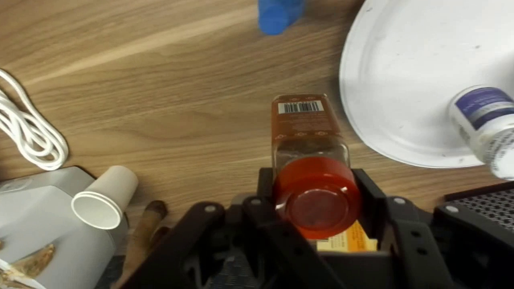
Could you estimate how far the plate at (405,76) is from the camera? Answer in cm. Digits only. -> 27.2
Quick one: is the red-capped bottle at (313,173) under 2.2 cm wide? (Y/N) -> N.
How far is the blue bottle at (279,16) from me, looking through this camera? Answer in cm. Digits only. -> 16.0
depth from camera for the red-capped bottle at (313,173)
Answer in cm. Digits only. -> 13.5
